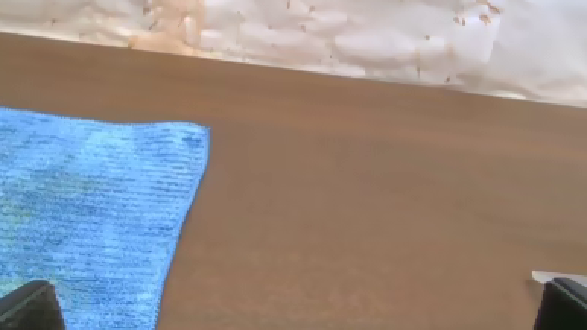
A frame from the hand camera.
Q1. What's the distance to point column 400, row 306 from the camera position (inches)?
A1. The estimated depth of point column 400, row 306 from the camera is 12.9 in.

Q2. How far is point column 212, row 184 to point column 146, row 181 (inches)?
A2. In the real scene, point column 212, row 184 and point column 146, row 181 are separated by 2.0 in, point to point.

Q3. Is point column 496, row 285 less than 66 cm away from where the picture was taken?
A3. Yep.

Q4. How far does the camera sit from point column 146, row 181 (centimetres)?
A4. Looking through the camera, point column 146, row 181 is about 38.7 cm away.

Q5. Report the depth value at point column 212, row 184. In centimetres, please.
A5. Point column 212, row 184 is at a depth of 40.1 cm.

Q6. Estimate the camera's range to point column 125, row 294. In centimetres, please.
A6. Seen from the camera, point column 125, row 294 lies at a depth of 29.8 cm.

